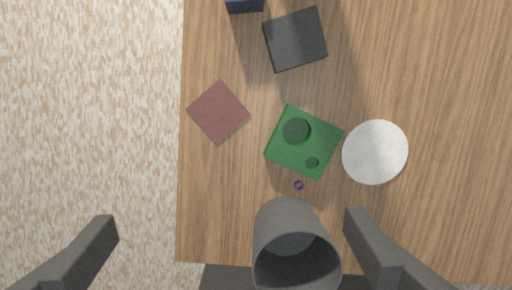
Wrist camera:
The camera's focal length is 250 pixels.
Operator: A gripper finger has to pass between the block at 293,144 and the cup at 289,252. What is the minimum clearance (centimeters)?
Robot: roughly 3.7 cm
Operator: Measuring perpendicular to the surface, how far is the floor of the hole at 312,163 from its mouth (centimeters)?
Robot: roughly 0.8 cm
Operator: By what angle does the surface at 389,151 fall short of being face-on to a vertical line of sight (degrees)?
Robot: roughly 0°
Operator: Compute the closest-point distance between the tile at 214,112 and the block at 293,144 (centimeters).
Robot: roughly 3.7 cm
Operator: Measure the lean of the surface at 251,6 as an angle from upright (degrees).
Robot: roughly 0°
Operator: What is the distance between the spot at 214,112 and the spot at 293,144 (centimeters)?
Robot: roughly 11.4 cm
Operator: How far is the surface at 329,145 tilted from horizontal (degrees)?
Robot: roughly 0°
